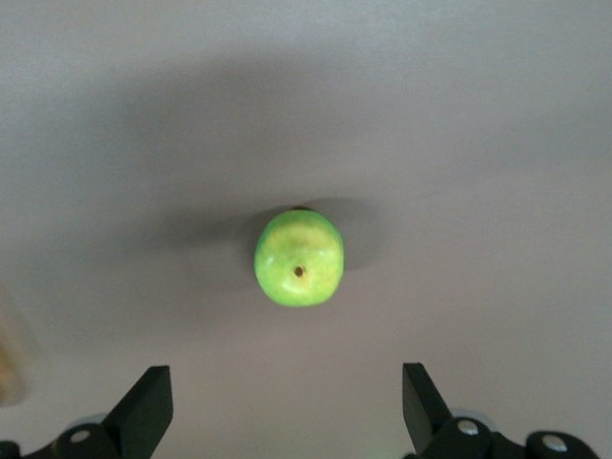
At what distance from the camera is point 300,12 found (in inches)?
11.44

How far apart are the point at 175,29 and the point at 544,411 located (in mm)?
584

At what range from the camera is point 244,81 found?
1.023 feet

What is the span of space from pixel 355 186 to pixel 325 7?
0.144m

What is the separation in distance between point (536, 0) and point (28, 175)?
0.436 m

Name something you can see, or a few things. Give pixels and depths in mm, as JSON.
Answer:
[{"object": "apple", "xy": [297, 258], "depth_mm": 310}]

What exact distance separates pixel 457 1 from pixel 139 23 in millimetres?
238

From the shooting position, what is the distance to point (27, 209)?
1.175 ft

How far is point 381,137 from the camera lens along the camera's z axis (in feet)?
1.091

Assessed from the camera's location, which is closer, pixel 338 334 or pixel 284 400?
pixel 338 334

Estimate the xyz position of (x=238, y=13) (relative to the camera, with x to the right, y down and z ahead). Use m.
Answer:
(-0.050, -0.160, 0.290)

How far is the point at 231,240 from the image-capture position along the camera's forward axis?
1.229 ft

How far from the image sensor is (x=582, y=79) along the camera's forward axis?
0.312 metres

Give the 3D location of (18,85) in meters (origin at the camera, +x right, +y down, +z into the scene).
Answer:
(-0.227, -0.114, 0.312)

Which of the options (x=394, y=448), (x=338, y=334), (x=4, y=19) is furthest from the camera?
(x=394, y=448)

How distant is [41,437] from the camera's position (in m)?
0.490

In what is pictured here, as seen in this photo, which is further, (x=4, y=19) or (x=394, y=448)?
(x=394, y=448)

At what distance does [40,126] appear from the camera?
32.5cm
